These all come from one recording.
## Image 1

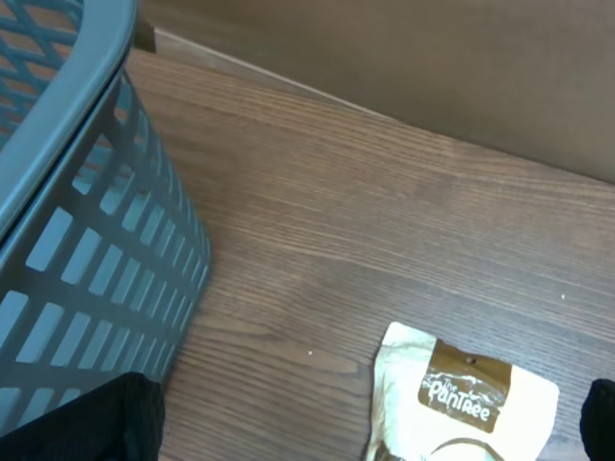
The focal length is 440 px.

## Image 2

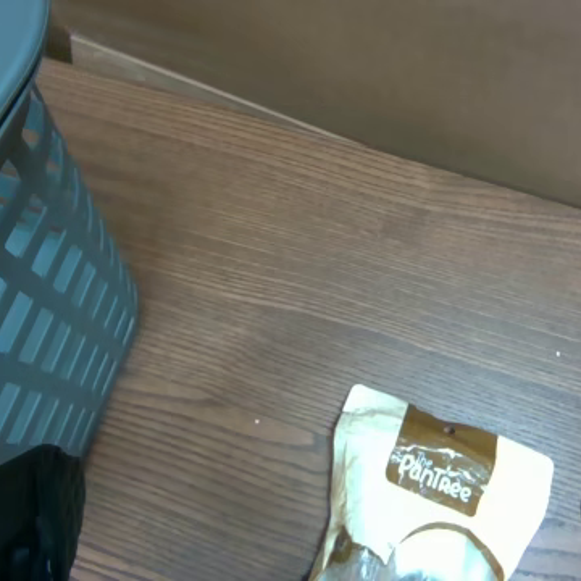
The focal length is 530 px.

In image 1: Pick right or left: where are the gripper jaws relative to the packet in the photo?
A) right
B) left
B)
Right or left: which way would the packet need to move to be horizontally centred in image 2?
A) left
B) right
A)
